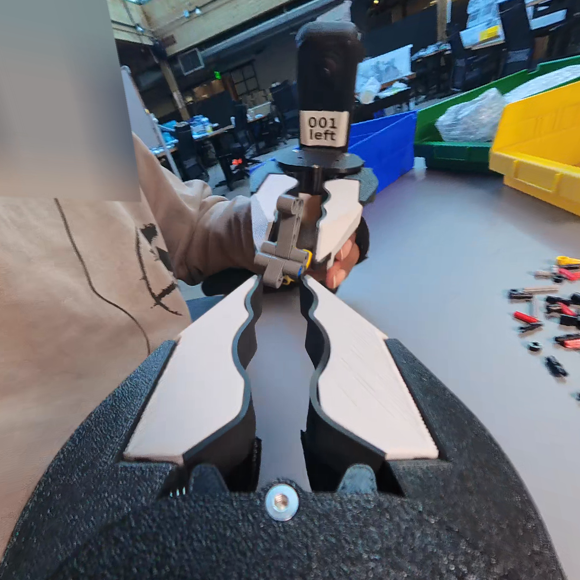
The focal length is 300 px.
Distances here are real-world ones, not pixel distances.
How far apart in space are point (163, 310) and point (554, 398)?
30.3 centimetres

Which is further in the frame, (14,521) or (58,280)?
(58,280)

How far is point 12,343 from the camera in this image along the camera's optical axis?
0.17m

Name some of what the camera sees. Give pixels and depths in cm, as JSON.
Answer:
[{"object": "grey connector", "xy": [278, 268], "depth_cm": 14.4}, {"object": "yellow bin", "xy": [566, 167], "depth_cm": 32.1}]

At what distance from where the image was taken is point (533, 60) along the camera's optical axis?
282.6 centimetres

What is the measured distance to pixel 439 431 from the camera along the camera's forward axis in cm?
6.6

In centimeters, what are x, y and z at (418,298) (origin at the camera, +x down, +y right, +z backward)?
(1.0, 12.6, -29.4)

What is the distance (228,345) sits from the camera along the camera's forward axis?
9.0cm

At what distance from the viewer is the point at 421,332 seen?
0.836 feet

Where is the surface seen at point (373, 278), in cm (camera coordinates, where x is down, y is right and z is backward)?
(-1.2, 9.6, -34.7)

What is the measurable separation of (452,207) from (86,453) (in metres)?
0.50

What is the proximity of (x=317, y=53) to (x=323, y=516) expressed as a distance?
264 mm

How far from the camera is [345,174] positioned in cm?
23.8

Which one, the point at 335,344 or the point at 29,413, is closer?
the point at 335,344

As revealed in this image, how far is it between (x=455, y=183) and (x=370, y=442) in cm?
56.5

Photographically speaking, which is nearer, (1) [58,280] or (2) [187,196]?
(1) [58,280]

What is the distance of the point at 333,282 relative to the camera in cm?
22.3

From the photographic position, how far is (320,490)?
0.17 metres
